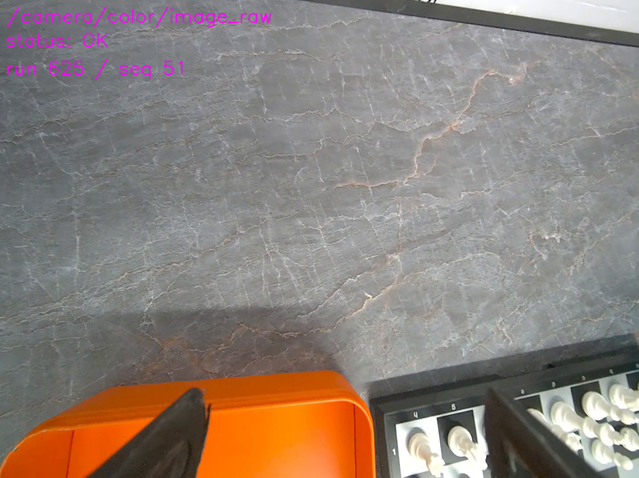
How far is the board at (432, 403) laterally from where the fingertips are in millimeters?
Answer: 67 to the right
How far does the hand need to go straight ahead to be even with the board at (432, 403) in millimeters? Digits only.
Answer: 86
